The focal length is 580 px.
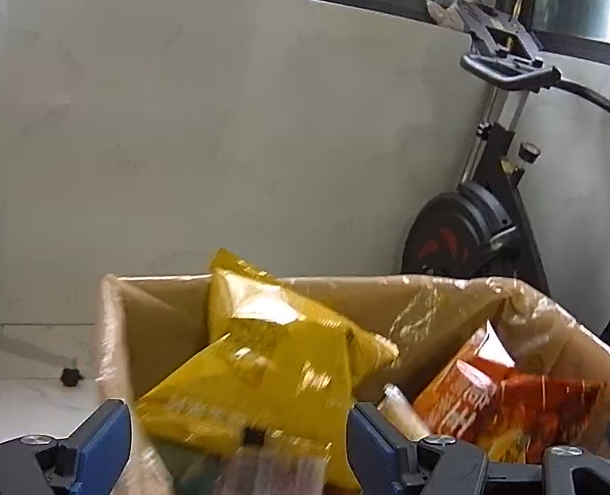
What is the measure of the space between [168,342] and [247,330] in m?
0.07

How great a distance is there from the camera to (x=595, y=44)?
59.59 inches

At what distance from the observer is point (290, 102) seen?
159.2cm

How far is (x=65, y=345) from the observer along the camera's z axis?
1481 millimetres

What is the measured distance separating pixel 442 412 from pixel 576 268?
133.4 cm

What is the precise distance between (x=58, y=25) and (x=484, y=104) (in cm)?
127.2

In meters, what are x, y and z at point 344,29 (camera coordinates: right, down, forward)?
(0.121, -0.617, 1.571)

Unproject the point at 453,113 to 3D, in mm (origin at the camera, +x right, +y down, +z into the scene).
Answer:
(470, -421, 1761)

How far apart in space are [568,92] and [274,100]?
83.7cm

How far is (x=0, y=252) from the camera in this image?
4.732ft

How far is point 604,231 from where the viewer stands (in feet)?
4.53

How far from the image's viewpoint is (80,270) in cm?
154.5

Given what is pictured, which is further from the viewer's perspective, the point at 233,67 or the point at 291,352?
the point at 233,67

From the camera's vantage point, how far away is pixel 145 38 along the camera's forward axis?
139.9 cm

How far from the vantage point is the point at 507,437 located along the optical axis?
10.97 inches

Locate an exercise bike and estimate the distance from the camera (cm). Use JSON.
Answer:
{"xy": [505, 217], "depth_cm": 138.8}

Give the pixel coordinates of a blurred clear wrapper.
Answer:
[271,474]

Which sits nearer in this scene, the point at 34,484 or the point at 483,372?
the point at 34,484

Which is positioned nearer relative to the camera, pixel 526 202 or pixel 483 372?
pixel 483 372
